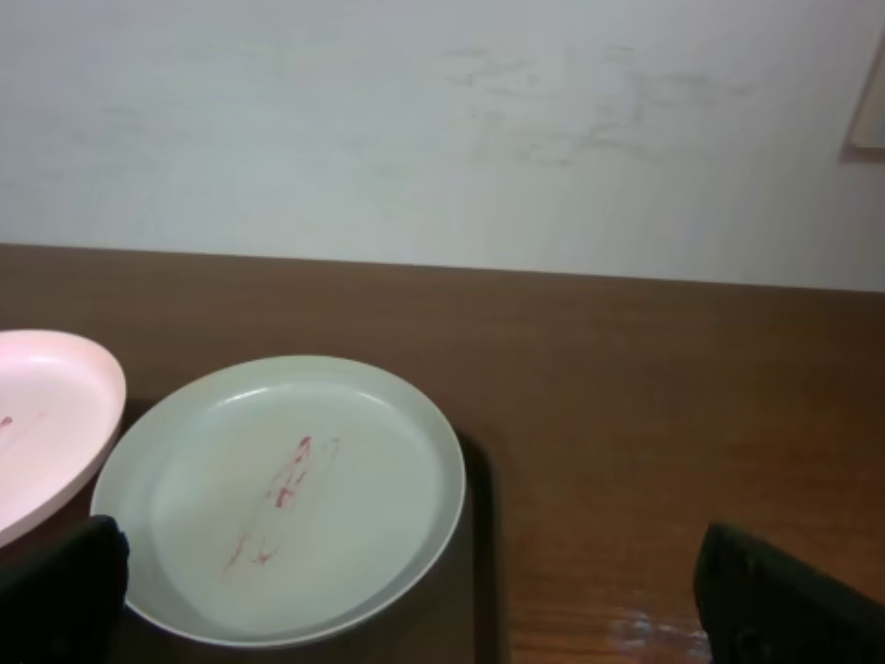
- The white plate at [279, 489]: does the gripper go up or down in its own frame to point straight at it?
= down
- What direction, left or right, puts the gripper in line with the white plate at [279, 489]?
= left
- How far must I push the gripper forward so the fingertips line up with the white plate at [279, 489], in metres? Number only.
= 0.187
